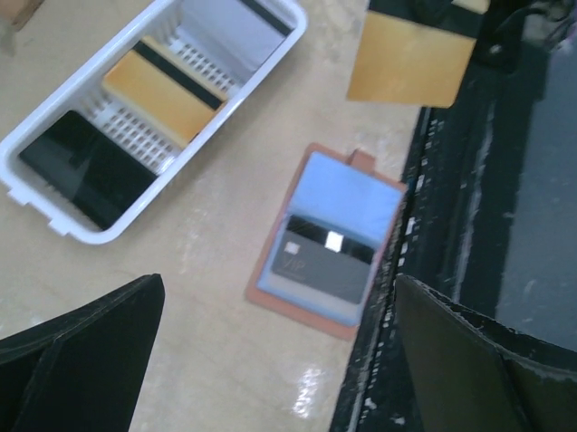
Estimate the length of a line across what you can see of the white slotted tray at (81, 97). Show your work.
Physical size ≈ 10.9 cm
Edges: (100, 49), (202, 146)
Apparent size = √((202 - 100)² + (146 - 49)²) = 141 px
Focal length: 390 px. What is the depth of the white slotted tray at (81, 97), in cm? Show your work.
Depth = focal length × physical size / apparent size = 390 × 10.9 / 141 = 30.1 cm
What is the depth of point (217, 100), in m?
0.33
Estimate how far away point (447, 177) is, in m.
0.40
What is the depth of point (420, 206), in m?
0.39
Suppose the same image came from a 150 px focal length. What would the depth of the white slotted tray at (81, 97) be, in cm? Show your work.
Depth = focal length × physical size / apparent size = 150 × 10.9 / 141 = 11.6 cm
